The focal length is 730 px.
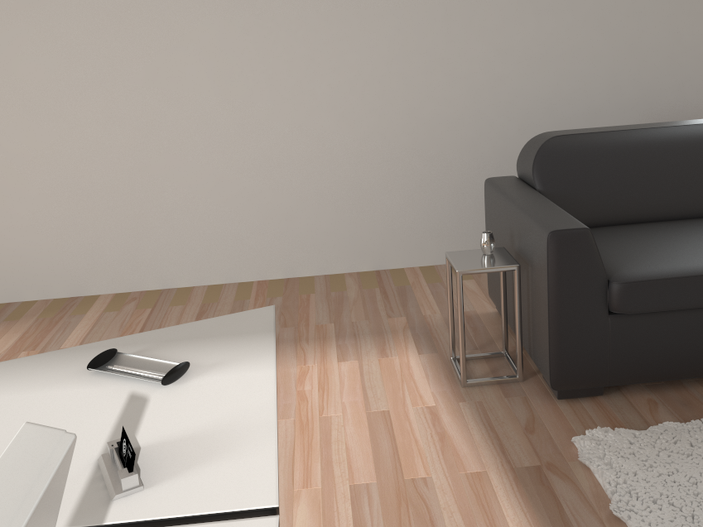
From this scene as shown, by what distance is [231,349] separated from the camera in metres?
1.66

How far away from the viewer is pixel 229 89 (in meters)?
3.83

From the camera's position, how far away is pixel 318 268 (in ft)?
13.7

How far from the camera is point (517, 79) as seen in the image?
391 centimetres

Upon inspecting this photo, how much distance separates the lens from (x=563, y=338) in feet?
8.53

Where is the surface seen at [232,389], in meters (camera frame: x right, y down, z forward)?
(-0.24, 0.25, 1.49)

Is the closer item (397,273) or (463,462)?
(463,462)

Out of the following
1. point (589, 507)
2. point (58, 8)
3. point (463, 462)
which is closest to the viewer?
point (589, 507)

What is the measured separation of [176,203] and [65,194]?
60cm

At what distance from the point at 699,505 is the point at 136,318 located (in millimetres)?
2673

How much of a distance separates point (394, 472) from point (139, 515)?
4.45 ft

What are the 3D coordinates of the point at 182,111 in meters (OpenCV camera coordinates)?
(-0.91, -0.82, 3.85)

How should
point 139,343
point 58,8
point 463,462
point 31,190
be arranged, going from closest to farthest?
point 139,343
point 463,462
point 58,8
point 31,190

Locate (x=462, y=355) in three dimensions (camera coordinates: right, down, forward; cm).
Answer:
(42, 34, 282)

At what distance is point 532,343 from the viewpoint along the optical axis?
2837 mm

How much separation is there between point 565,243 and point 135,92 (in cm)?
244

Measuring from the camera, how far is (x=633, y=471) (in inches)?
88.7

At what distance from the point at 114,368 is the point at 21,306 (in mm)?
2783

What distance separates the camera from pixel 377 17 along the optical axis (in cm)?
376

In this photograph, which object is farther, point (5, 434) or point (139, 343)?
point (139, 343)

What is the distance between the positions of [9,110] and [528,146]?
2.68 meters

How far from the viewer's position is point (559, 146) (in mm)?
3123
